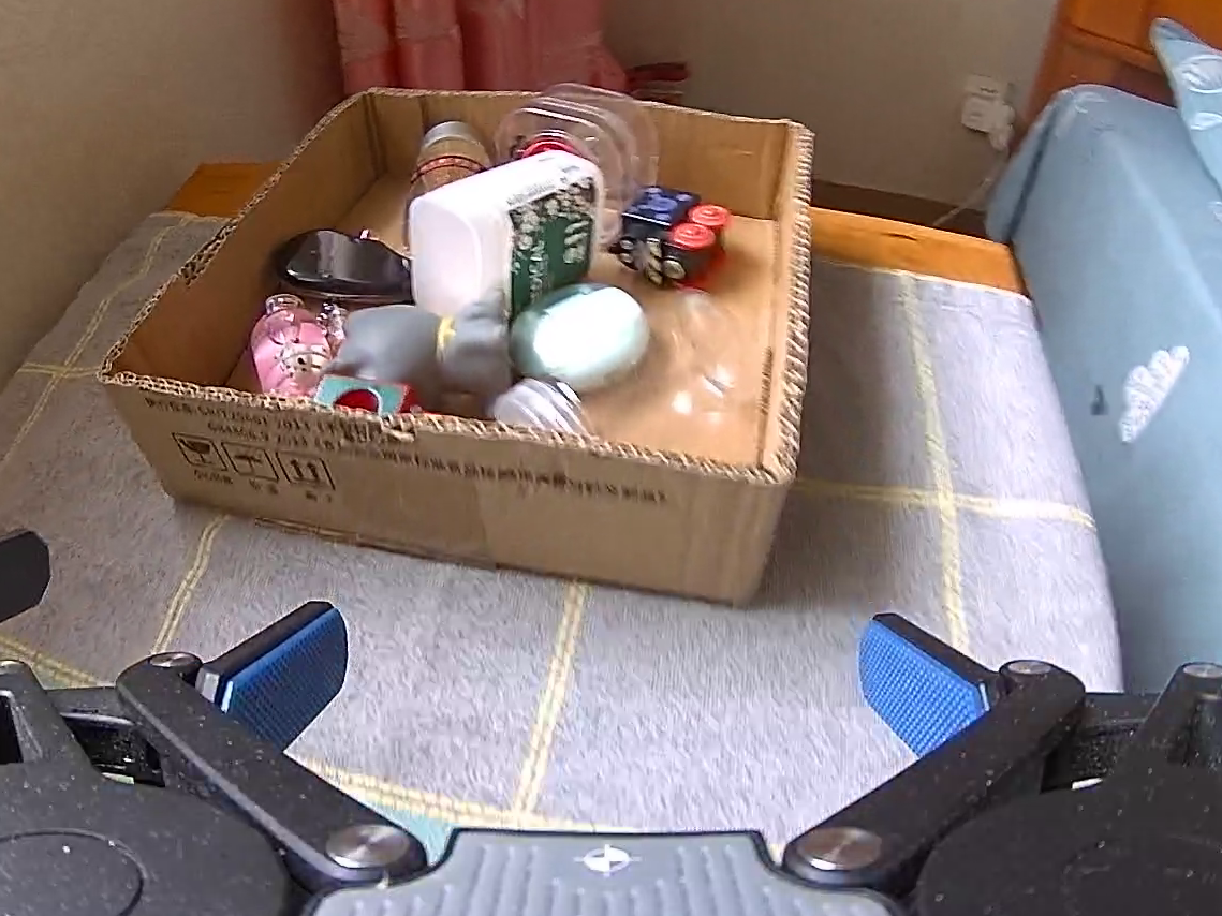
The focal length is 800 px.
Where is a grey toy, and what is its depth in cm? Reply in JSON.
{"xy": [457, 355], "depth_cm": 30.2}
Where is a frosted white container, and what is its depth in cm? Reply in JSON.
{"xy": [516, 229], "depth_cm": 32.3}
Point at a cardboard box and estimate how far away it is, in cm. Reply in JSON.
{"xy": [672, 500], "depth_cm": 24.4}
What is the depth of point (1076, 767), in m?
0.078
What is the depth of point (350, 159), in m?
0.422
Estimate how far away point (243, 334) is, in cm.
35.2
